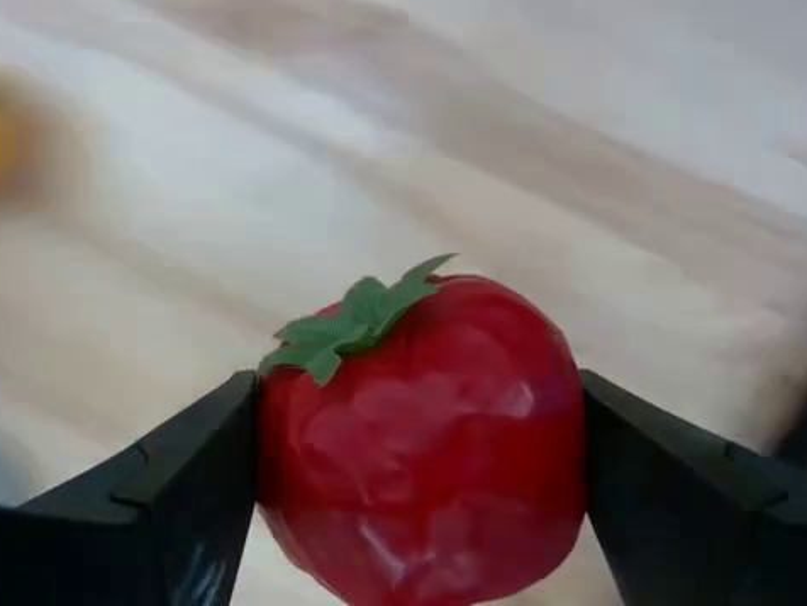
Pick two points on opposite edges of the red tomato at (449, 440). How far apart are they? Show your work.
Real size ≈ 5.3 cm
Opposite edges: (261, 440), (582, 440)
Apparent size = 582 − 261 = 321 px
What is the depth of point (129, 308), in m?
0.206
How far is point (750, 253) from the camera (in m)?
0.180
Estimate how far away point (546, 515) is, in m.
0.087
